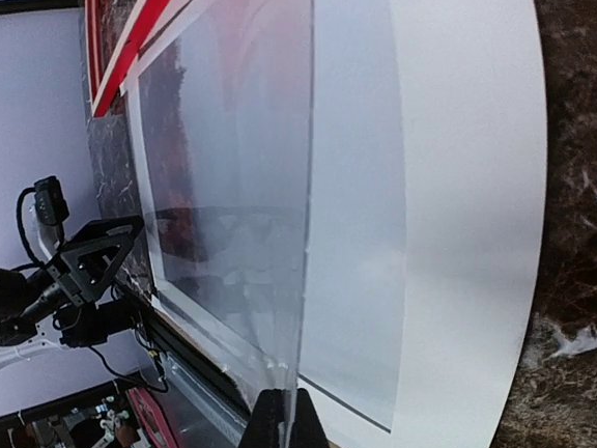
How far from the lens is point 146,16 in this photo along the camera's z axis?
0.811 ft

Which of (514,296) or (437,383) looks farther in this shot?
(437,383)

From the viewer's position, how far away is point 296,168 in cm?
16.2

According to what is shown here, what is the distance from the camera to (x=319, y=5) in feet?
0.419

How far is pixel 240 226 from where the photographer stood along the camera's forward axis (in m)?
0.213

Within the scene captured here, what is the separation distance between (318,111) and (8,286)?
387mm

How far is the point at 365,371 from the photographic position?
0.161 m

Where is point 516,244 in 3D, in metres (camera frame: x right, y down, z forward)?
(0.068, 0.006, 0.097)

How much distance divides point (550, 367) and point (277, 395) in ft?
0.310

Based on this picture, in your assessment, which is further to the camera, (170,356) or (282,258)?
(170,356)

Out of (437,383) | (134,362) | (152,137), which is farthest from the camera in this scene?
(134,362)

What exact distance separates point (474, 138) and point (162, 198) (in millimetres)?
297

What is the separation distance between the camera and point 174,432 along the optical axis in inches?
27.28

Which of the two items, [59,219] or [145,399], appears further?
[145,399]

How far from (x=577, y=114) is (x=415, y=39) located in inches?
2.31

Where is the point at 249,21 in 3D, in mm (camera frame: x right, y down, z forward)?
(-25, -106, 165)

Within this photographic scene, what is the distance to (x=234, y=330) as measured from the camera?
258 millimetres

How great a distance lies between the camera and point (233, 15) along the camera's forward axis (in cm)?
17.4

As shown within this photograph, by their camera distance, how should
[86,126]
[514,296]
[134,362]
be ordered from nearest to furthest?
[514,296], [86,126], [134,362]

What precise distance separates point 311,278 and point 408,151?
0.273ft

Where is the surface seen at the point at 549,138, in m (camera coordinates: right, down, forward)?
(0.075, -0.025, 0.086)

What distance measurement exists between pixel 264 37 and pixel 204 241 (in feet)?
0.521

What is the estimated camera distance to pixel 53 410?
658 mm
